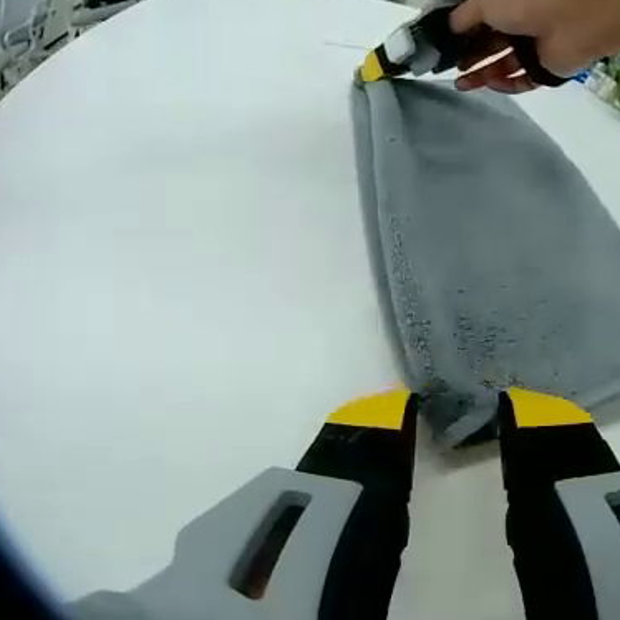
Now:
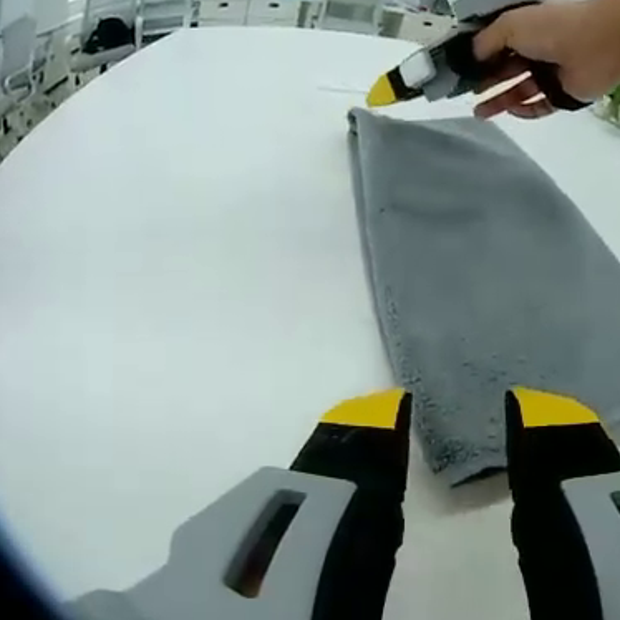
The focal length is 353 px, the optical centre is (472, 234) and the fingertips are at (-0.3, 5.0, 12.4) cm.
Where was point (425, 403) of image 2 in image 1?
[427, 358]
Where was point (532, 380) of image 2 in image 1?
[533, 340]
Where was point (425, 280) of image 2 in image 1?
[428, 237]
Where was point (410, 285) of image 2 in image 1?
[413, 233]
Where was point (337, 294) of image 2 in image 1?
[340, 258]
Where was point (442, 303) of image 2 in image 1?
[446, 260]
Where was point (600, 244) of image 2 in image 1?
[605, 214]
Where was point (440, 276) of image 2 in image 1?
[444, 232]
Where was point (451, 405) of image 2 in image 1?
[452, 358]
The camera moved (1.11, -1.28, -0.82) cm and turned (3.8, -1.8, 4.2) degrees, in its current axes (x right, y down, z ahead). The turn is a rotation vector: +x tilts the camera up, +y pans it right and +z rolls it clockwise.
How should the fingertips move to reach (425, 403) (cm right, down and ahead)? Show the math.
In image 1: (427, 358)
Lens distortion: too large to triangulate
Estimated depth ≈ 13.6 cm
Right of the camera ≈ -2.0 cm
Down from the camera ≈ 7.2 cm
Offset = (right, down, depth) - fingertips = (-2.0, 7.2, 13.6) - (-0.3, 5.0, 12.4) = (-1.7, 2.2, 1.2) cm
Between the fingers? no
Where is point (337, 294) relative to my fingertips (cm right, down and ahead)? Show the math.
In image 1: (340, 258)
Lens distortion: too large to triangulate
Estimated depth ≈ 18.9 cm
Right of the camera ≈ -7.7 cm
Down from the camera ≈ 3.4 cm
Offset = (right, down, depth) - fingertips = (-7.7, 3.4, 18.9) - (-0.3, 5.0, 12.4) = (-7.4, -1.6, 6.5) cm
Between the fingers? no
